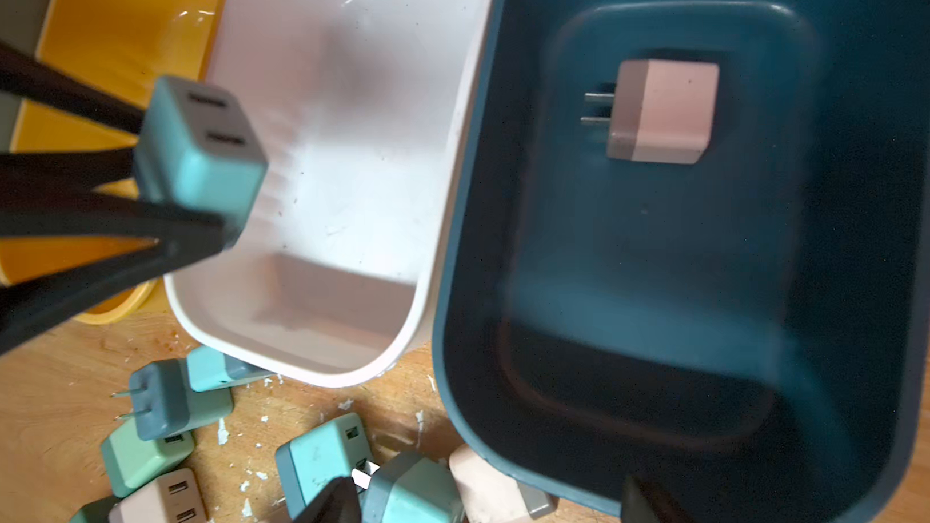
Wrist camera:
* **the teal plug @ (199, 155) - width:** 0.047 metres.
